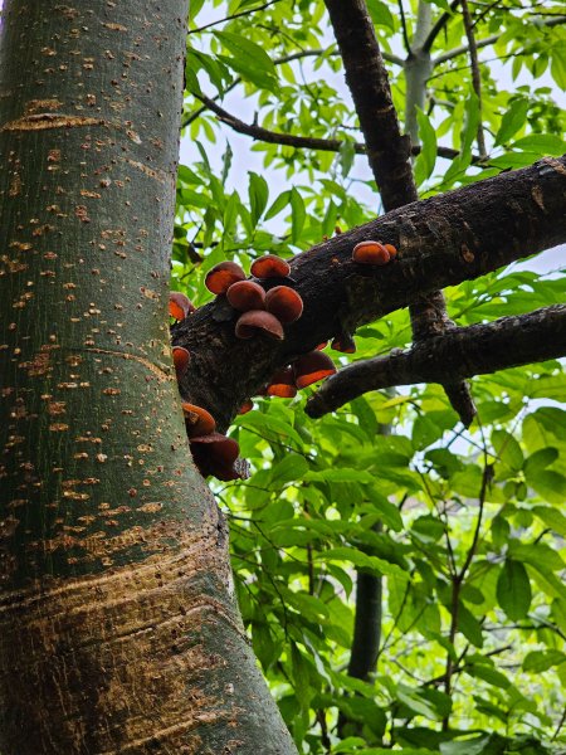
Input: Tell me the distance between the camera and the mushroom cluster at (249, 324).
Output: 45.8 inches
Input: In this image, is the thin twig at (298, 140) over 140 inches away from the camera? (Y/N)
Output: N
Input: How far back from the mushroom cap at (215, 456) is the green leaf at (362, 561) along the optical axis?
Output: 19.7 inches
Input: What's the camera's distance to the spot at pixel (502, 190)?
Output: 48.8 inches
Input: how far away is the spot at pixel (502, 190) from the green leaf at (362, 561)
Output: 23.0 inches
Input: Please report the distance between the lens and the spot at pixel (8, 193).
Output: 41.2 inches
